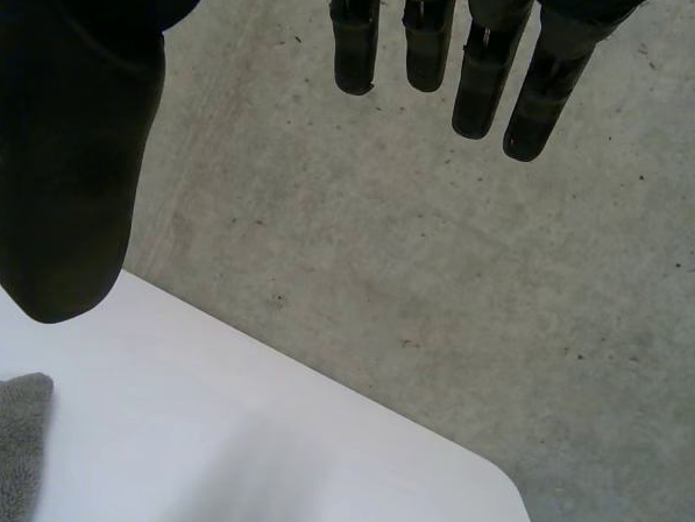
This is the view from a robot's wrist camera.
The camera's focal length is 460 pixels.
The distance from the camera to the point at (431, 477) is 59.5 centimetres.
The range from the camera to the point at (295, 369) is 68.9 centimetres.
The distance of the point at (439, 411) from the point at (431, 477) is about 12.9 centimetres.
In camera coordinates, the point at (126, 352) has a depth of 53.8 centimetres.
